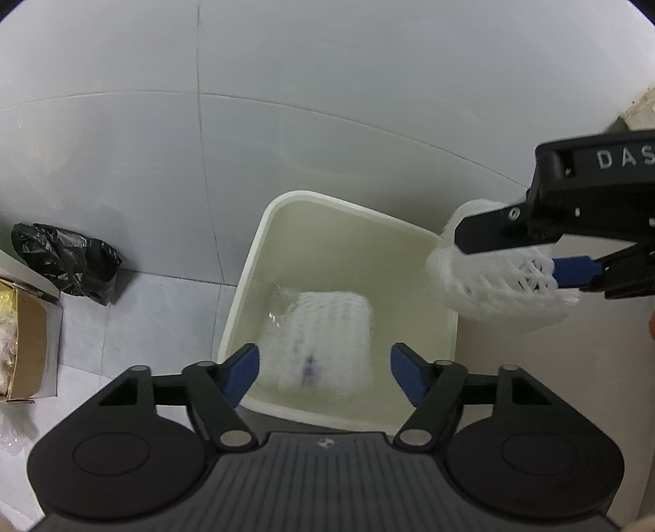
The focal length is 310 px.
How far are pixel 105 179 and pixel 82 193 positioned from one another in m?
0.063

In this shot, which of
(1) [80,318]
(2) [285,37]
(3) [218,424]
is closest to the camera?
(3) [218,424]

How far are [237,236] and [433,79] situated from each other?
318 mm

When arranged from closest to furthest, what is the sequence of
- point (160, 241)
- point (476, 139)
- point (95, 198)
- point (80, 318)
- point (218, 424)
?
point (218, 424)
point (476, 139)
point (95, 198)
point (160, 241)
point (80, 318)

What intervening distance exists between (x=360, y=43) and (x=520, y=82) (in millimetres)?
112

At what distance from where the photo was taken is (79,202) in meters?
0.294

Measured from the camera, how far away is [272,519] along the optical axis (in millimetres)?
39

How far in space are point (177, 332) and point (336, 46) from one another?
58.7 centimetres

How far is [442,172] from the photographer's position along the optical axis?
9.86 inches

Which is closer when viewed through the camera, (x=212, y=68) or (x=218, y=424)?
(x=218, y=424)

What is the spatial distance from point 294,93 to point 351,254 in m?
0.200

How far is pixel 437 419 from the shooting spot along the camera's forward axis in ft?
0.210

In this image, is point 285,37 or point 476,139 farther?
point 476,139

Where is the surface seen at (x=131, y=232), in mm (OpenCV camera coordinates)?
(-298, -72, 388)

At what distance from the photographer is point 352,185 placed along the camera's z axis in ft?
0.925

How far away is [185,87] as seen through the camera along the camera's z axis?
16.4 centimetres

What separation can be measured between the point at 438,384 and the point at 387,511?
1.88 inches

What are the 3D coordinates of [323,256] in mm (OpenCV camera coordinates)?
(-4, -27, 351)

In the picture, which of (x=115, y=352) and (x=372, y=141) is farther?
(x=115, y=352)

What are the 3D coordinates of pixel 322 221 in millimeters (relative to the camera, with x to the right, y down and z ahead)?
(-4, -58, 296)

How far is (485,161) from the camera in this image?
226 mm

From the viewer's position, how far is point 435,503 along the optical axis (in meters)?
0.041

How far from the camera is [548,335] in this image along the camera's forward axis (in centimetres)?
22.5
